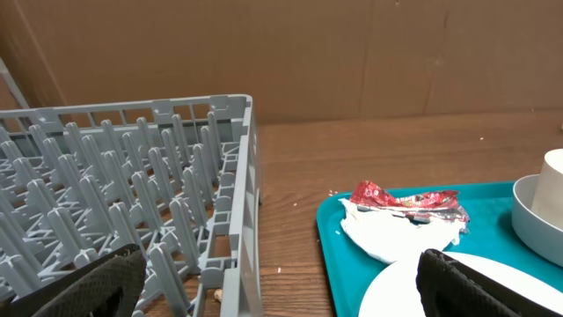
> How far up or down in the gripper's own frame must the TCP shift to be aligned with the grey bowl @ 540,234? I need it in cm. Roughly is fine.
down 11 cm
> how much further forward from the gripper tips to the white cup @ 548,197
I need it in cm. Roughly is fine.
around 16 cm
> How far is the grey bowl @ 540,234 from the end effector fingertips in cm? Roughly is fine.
around 31 cm
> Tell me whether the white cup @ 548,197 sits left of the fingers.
nope
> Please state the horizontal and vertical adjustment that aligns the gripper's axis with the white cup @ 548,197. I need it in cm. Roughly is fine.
right 26 cm; down 8 cm
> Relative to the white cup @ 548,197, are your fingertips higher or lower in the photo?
lower
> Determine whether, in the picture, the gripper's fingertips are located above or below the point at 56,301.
above
